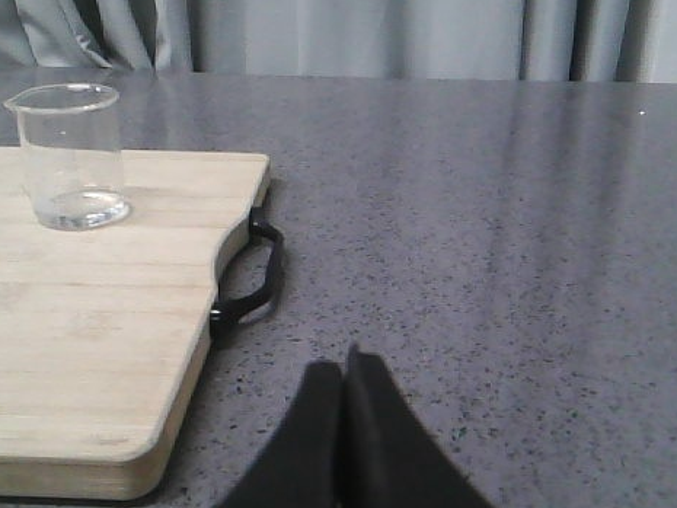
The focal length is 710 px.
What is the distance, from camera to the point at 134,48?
0.744 metres

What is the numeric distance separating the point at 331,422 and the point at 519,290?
257mm

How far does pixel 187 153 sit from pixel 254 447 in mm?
260

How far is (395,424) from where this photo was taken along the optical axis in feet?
0.302

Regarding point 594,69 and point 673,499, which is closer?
point 673,499

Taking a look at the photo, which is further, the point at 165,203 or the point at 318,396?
the point at 165,203

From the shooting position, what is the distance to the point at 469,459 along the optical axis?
0.235m

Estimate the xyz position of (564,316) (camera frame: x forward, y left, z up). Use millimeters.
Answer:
(315, -99, -27)

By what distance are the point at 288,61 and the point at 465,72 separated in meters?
0.188

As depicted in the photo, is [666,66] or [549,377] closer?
[549,377]

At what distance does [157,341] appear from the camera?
0.857 ft

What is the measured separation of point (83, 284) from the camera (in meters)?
0.301

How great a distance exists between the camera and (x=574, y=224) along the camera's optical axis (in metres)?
0.405

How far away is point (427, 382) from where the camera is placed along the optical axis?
0.887ft

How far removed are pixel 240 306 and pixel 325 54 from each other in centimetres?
50.1

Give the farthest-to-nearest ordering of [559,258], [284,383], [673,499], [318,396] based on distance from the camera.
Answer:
[559,258]
[284,383]
[673,499]
[318,396]

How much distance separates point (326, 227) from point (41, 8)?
0.510 metres

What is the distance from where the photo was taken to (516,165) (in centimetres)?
49.5

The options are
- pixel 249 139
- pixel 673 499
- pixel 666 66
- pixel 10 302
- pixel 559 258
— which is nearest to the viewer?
pixel 673 499

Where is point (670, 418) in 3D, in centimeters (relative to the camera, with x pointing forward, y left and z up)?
(25.3, -11.6, -5.7)

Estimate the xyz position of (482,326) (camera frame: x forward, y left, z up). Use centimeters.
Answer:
(30.5, -6.2, -3.1)

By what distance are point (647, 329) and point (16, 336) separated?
0.251m

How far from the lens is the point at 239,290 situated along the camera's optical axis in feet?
1.084
